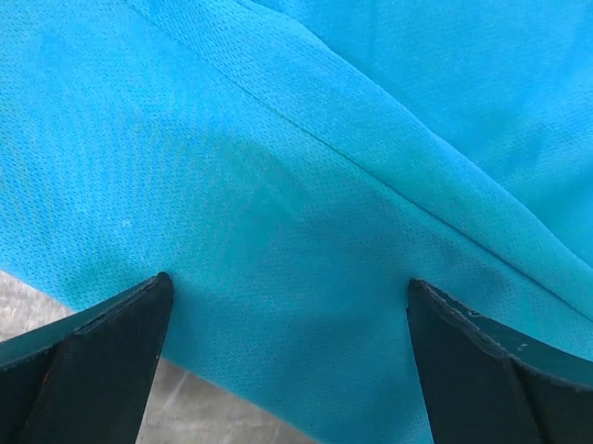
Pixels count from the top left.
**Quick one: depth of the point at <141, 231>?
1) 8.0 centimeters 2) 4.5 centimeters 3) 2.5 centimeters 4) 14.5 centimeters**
4

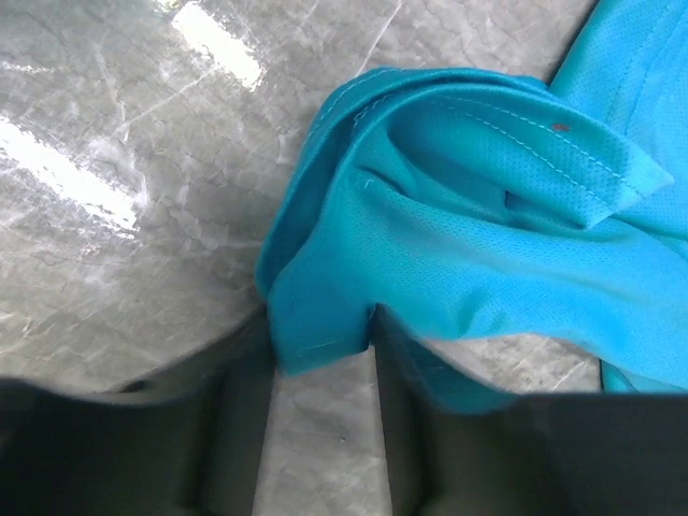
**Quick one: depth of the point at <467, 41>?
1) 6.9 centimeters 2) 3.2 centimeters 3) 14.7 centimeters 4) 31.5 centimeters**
3

